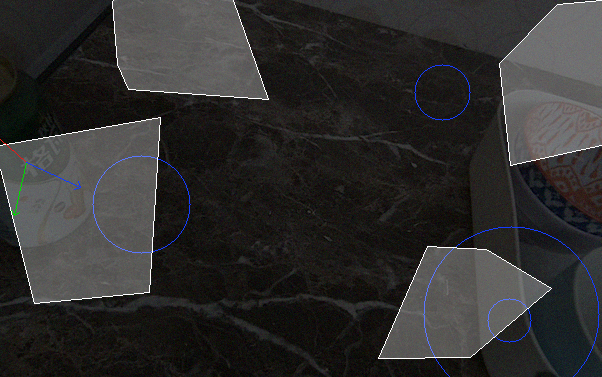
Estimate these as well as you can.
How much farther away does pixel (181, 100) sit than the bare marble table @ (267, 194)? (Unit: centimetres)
~5.2 centimeters
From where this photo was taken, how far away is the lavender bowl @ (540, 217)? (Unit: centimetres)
~27.5 centimeters
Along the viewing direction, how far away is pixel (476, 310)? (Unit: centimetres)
~29.2 centimeters
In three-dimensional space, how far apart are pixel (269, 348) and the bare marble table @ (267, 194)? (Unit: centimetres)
~12.0 centimeters
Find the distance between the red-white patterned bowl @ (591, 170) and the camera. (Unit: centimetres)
~31.8 centimeters
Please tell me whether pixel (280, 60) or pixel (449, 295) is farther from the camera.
pixel (280, 60)
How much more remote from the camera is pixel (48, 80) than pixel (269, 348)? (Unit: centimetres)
~11.7 centimeters
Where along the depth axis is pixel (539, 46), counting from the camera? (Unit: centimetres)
~48.8 centimeters
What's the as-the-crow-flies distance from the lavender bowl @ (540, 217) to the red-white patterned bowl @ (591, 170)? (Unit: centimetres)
~9.6 centimeters
